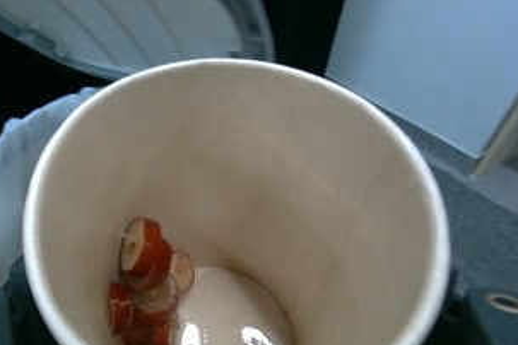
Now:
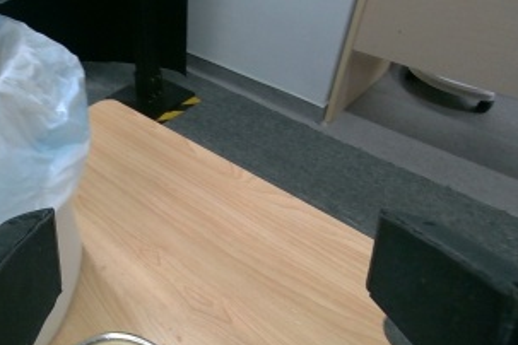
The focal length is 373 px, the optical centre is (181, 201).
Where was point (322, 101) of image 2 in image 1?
[476, 151]
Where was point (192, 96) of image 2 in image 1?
hidden
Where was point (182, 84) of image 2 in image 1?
hidden
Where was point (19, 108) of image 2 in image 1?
hidden
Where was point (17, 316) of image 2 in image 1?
on the gripper
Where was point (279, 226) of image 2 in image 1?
hidden
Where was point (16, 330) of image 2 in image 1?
on the gripper
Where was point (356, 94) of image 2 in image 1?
out of view
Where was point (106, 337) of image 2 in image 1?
out of view
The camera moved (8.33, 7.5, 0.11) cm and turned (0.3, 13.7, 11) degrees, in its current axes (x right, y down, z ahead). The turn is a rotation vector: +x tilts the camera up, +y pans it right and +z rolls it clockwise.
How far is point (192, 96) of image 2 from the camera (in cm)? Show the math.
Match in image 1: hidden, so can't triangulate
Estimated depth ≈ 174.4 cm
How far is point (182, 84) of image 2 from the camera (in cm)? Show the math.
Match in image 1: hidden, so can't triangulate
Estimated depth ≈ 182.4 cm
